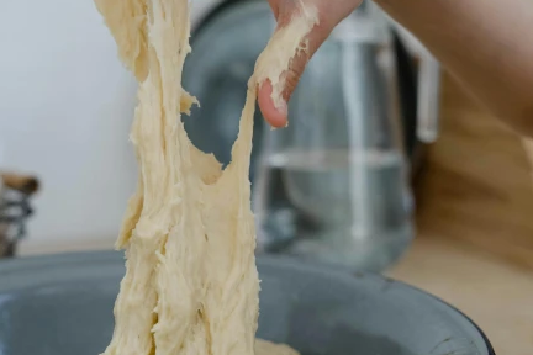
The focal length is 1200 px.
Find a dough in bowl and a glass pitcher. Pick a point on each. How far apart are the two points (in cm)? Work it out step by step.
Dough in bowl: pixel (184, 264), depth ≈ 52.2 cm
Glass pitcher: pixel (341, 155), depth ≈ 94.3 cm
Gap in the image plane ≈ 12.6 cm
Depth gap = 94.3 - 52.2 = 42.1 cm
Distance = sqrt(gap in the image plane^2 + depth gap^2) = sqrt(12.6^2 + 42.1^2) = 43.9 cm
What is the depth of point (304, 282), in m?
0.620
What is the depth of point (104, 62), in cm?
104.5
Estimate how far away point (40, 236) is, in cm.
106.9
